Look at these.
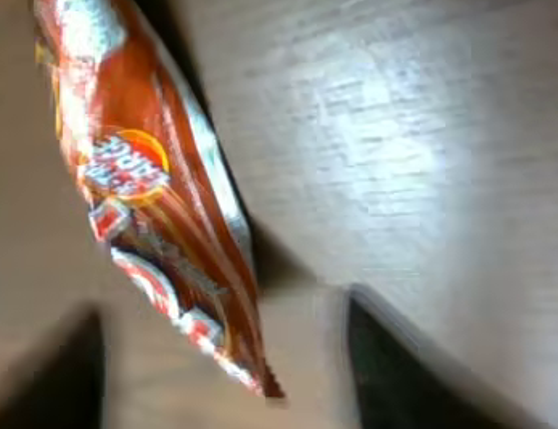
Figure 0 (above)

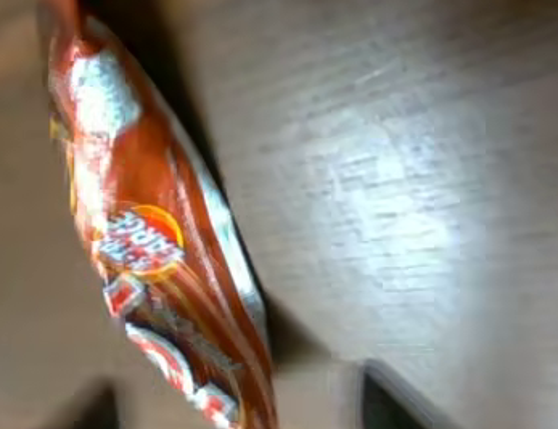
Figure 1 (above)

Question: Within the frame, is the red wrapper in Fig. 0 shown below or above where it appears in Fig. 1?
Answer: above

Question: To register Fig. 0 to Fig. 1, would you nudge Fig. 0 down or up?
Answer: down

